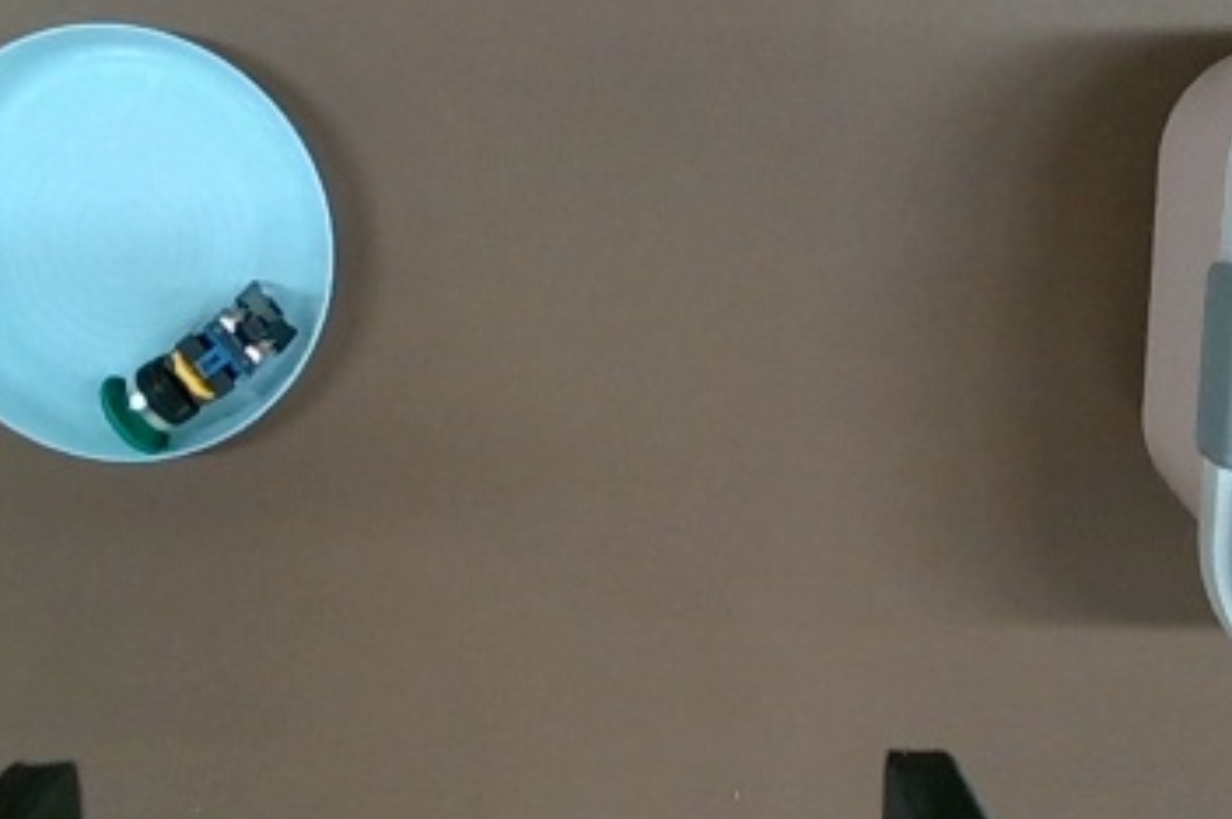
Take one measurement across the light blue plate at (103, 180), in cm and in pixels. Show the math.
Actual span ≈ 18.3 cm
Edges: (113, 26), (113, 460)
Span in pixels = 460 − 26 = 434 px
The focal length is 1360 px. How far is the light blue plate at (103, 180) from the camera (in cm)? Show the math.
Distance from the camera = focal length × actual span ÷ span in pixels = 1360 × 18.3 ÷ 434 = 57.3 cm
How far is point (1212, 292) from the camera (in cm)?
42.2
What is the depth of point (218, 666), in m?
0.614
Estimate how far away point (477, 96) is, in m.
0.566
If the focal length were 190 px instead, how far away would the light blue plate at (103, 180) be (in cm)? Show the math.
Distance from the camera = focal length × actual span ÷ span in pixels = 190 × 18.3 ÷ 434 = 8.0 cm
